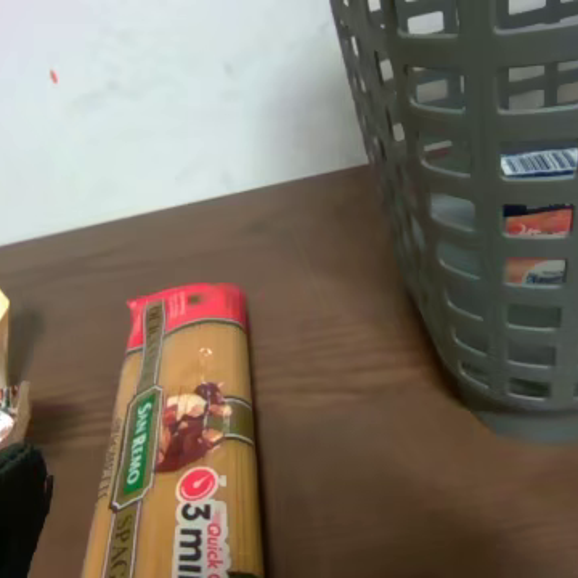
the long spaghetti packet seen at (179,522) distance along gripper axis: 0.092 metres
the long spaghetti packet lateral side vs the fingertips: Left
